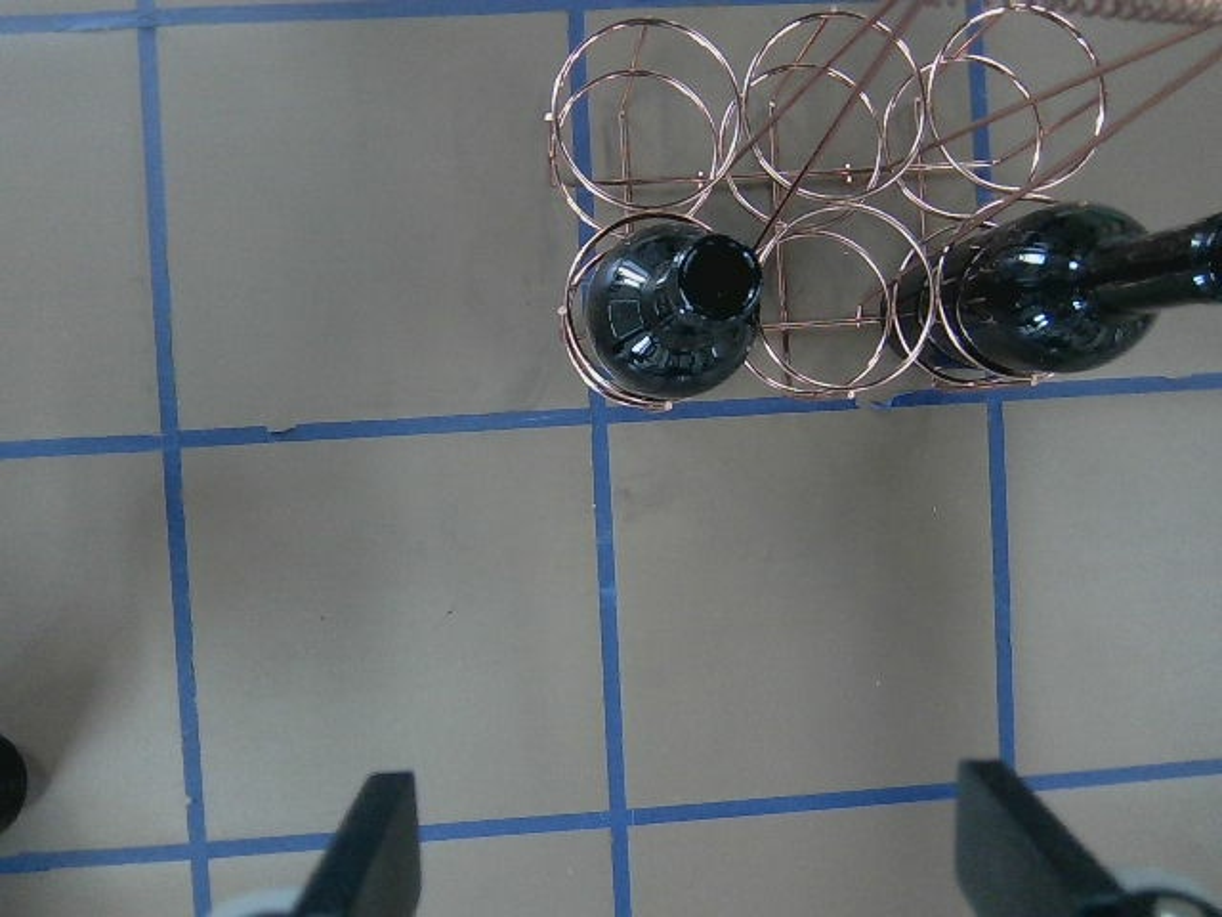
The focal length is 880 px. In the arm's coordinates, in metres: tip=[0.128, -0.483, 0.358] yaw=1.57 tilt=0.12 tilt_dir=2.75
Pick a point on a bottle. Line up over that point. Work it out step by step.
Bottle: at (673, 297)
Going straight down, the gripper lands at: (609, 571)
Error right in the picture ≈ 0.012 m
Error up in the picture ≈ 0.111 m
Picture right, in the arm's axes = (cos(yaw), sin(yaw)) = (cos(1.57), sin(1.57)) = (0.001, 1.000)
Picture up, in the arm's axes = (-sin(yaw), cos(yaw)) = (-1.000, 0.001)
Move = error right * picture right + error up * picture up = 0.012 * (0.001, 1.000) + 0.111 * (-1.000, 0.001) = (-0.111, 0.012) m
Goal = tip + move = (0.128, -0.483) + (-0.111, 0.012) = (0.017, -0.471) m
Distance to move = sqrt((-0.111)^2 + 0.012^2) = 0.112 m
Lined up to begin with (within 0.02 m)? 0.112 >= 0.02, so no
